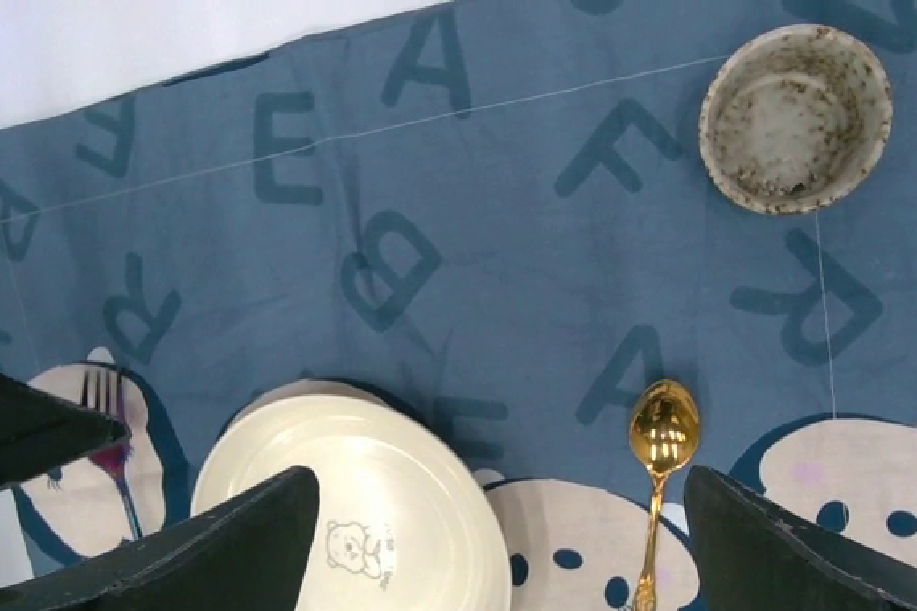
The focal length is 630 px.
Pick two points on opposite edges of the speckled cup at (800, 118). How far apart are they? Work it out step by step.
Actual size: about 7.2 cm
Edge pixels: (700, 118), (892, 118)
Size in pixels = 892 - 700 = 192 px
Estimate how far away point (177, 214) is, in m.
0.368
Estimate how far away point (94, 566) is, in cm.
8.7
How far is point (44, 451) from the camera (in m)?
0.347
